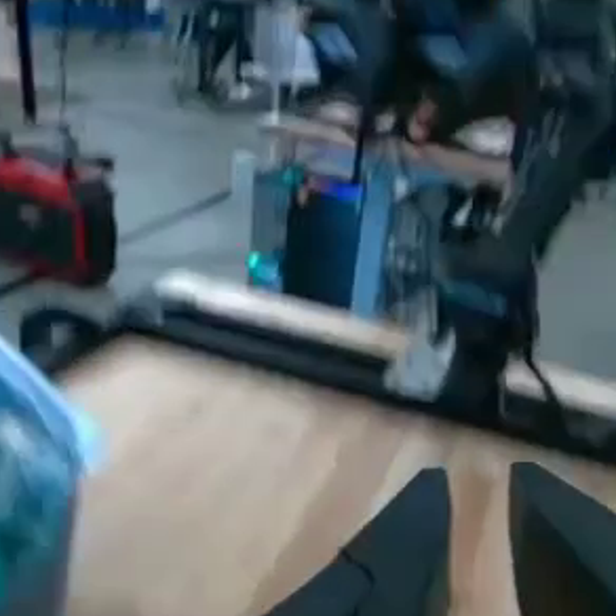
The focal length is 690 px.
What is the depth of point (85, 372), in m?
0.643
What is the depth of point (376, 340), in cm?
77.2
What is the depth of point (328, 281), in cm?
252.9
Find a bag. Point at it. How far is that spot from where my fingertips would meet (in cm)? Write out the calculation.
Where the fingertips would meet: at (472, 494), depth ≈ 11.0 cm
Bag: at (47, 188), depth ≈ 247.2 cm
Forward = object depth − fingertip depth = 247.2 − 11.0 = 236.2 cm
Right of the fingertips ≈ -132.7 cm
Down from the fingertips ≈ -69.5 cm
Total distance = √(forward² + right² + down²) = √(236.2² + (-132.7)² + (-69.5)²) = 279.7 cm
